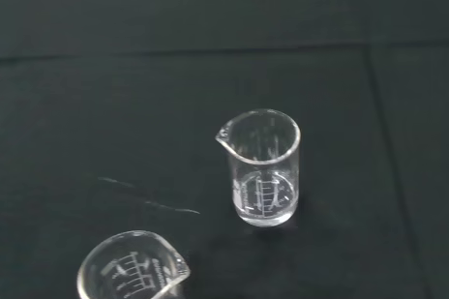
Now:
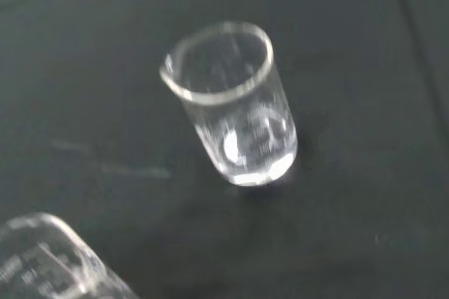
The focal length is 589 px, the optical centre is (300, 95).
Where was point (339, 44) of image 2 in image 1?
[329, 129]
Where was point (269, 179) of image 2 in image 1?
[277, 223]
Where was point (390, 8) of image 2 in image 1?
[367, 107]
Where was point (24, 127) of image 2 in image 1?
[78, 163]
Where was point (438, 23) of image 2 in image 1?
[402, 124]
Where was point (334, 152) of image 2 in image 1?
[324, 210]
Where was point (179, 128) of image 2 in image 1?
[206, 178]
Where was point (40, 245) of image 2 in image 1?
[132, 252]
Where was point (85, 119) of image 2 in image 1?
[129, 162]
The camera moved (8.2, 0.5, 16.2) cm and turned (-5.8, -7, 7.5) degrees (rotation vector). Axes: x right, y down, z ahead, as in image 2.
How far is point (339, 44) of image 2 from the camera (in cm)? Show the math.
Same point in image 1: (329, 129)
Lens distortion: small
Corrected for the turn = (329, 129) rotated by (5.8, 7, -7.5) degrees = (402, 61)
Shift in x = 402 - 339 = 63 px
Pixels from centre = 402 - 300 = 102 px
Depth = (focal length * move right - pixels from centre * move ahead) / shift = (589 * 8.2 - 102 * 16.2) / 63 = (4829.8 - 1652.4) / 63 = 3177.4 / 63 = 50.4 cm
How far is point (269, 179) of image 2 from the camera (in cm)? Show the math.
Same point in image 1: (277, 223)
Lens distortion: small
Corrected for the turn = (277, 223) rotated by (5.8, 7, -7.5) degrees = (362, 159)
Shift in x = 362 - 269 = 93 px
Pixels from centre = 362 - 300 = 62 px
Depth = (focal length * move right - pixels from centre * move ahead) / shift = (589 * 8.2 - 62 * 16.2) / 93 = (4829.8 - 1004.4) / 93 = 3825.4 / 93 = 41.1 cm
